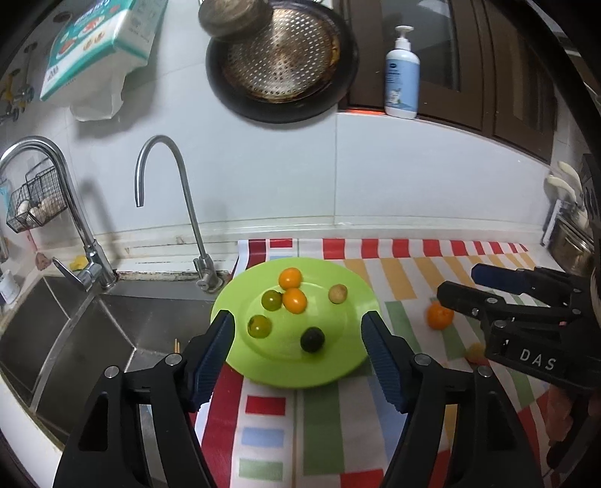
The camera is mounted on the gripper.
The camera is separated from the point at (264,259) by 415 mm.
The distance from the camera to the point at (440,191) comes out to 379 mm.
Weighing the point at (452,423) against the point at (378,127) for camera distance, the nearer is the point at (452,423).
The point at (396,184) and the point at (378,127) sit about 109 mm from each other.
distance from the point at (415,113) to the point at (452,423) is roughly 457 mm
